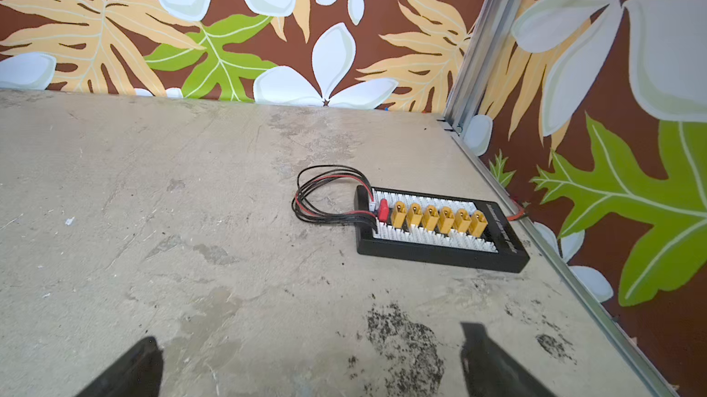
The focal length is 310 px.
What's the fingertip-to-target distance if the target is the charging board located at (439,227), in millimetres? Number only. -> 210
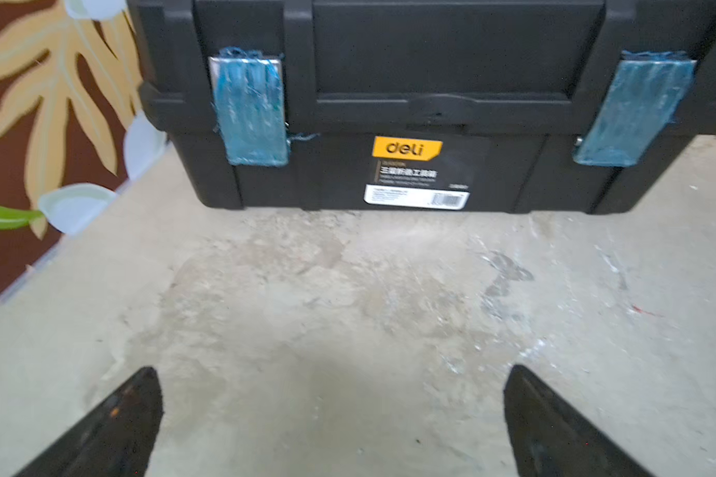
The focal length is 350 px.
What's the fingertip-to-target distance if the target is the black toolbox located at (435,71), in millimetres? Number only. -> 187
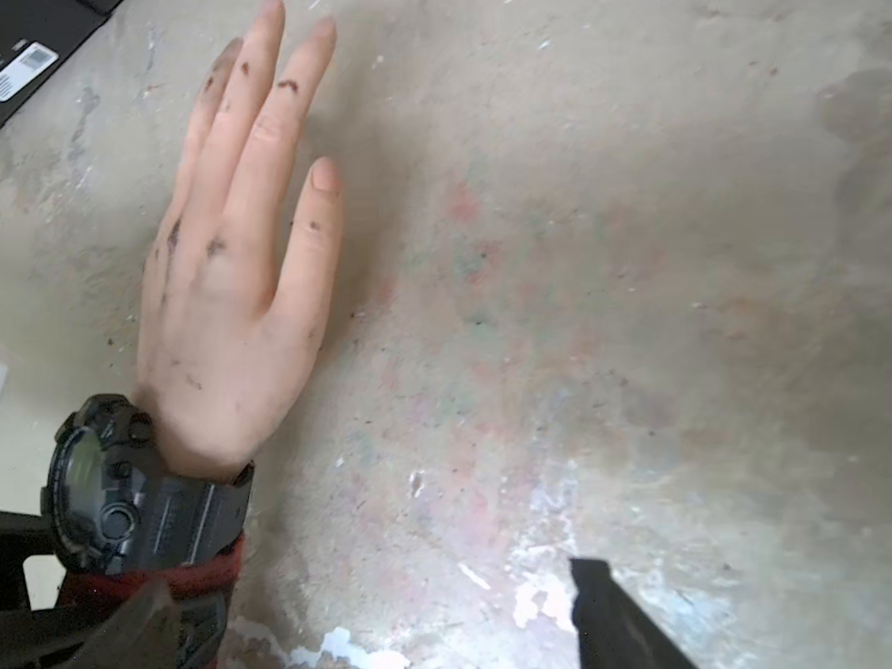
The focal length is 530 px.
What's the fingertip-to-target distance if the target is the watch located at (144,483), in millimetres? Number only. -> 110
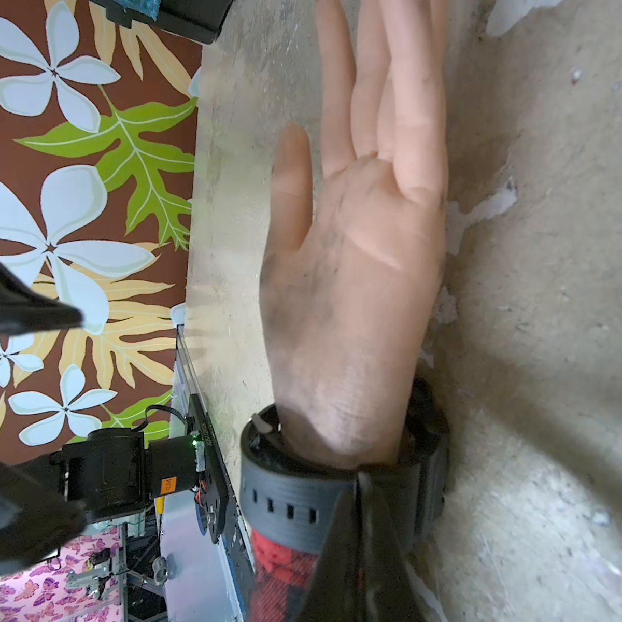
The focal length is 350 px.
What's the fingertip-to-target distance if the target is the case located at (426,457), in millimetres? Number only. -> 29
